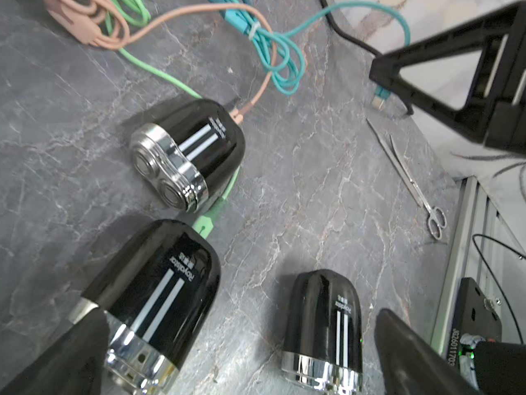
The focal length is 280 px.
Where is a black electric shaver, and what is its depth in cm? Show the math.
Location: (155, 287)
Opposite edges: (107, 264), (194, 340)
Size in pixels = sqrt((194 - 107)^2 + (340 - 264)^2) = 116 px
Real size ≈ 5.2 cm
Depth = focal length * real size / size in pixels = 280 * 5.2 / 116 = 12.6 cm
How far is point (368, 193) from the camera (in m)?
0.299
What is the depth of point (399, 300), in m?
0.266
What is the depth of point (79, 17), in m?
0.163
